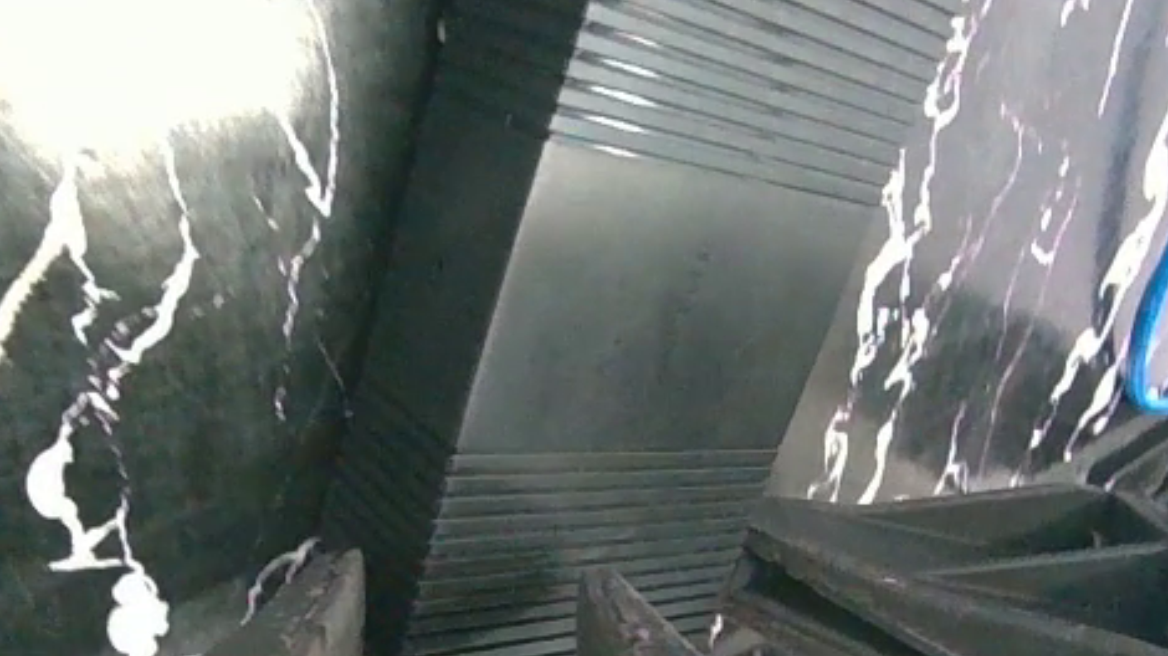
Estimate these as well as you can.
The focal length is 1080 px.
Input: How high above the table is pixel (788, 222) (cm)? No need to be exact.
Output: Approximately 3 centimetres
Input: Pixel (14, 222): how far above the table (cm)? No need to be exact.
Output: Approximately 0 centimetres
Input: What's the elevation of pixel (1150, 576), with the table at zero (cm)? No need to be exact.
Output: Approximately 7 centimetres
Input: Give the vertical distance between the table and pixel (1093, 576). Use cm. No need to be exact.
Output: Approximately 7 centimetres
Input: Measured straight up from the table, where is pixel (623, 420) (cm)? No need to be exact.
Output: Approximately 3 centimetres
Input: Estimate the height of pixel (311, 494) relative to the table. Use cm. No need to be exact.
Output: Approximately 0 centimetres
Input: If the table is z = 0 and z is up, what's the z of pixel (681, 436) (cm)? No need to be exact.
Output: Approximately 3 centimetres
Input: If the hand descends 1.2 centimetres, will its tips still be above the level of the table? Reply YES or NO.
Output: YES
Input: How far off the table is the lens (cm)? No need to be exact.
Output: Approximately 11 centimetres
